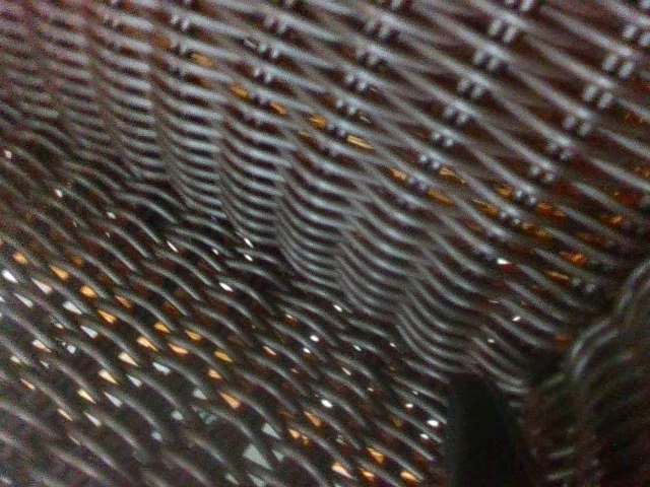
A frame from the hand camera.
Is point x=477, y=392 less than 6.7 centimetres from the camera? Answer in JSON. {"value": false}
